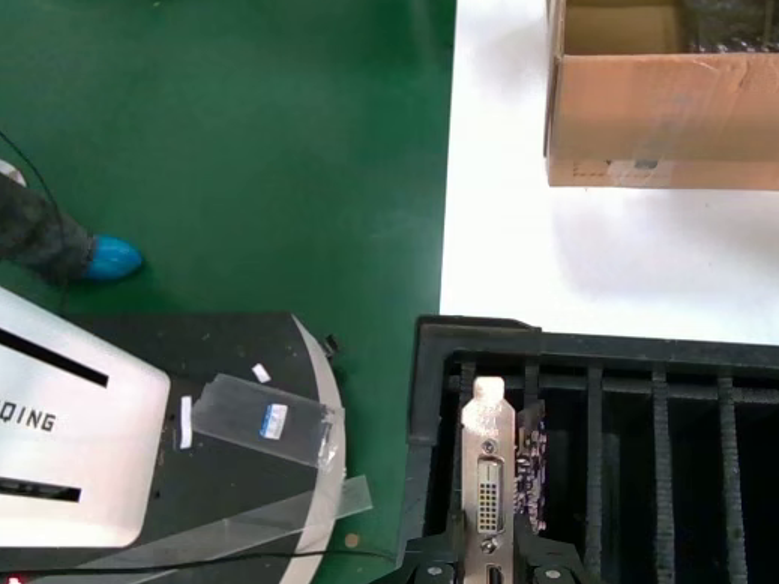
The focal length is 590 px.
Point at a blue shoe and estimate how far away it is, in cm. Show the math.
Position in the image: (114, 260)
Edge pixels: (109, 281), (121, 241)
Apparent span = √((121 - 109)² + (281 - 241)²) = 42 px
Actual span ≈ 9.7 cm
Depth = focal length × actual span / apparent span = 590 × 9.7 / 42 = 136.3 cm
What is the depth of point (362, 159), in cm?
142.2
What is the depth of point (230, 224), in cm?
138.9
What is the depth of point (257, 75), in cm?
155.5
